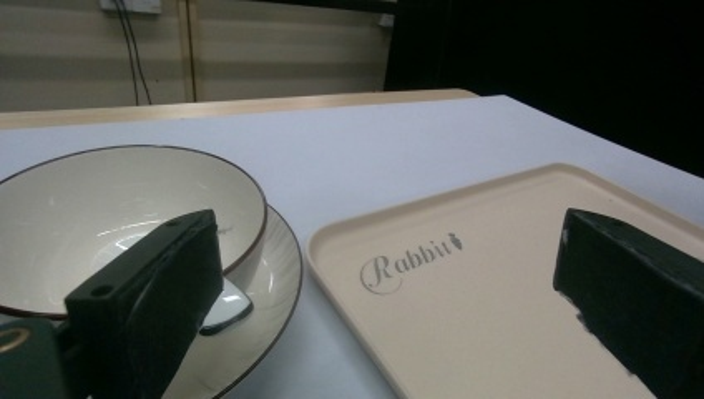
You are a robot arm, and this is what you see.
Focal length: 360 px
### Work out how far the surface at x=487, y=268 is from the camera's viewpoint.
It's roughly 271 mm from the lens.

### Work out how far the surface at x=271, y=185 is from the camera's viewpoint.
It's roughly 322 mm from the lens.

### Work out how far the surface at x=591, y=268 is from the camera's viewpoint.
It's roughly 81 mm from the lens.

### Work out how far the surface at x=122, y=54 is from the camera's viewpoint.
It's roughly 1188 mm from the lens.

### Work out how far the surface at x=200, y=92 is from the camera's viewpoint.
It's roughly 1437 mm from the lens.

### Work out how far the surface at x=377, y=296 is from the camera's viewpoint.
It's roughly 232 mm from the lens.

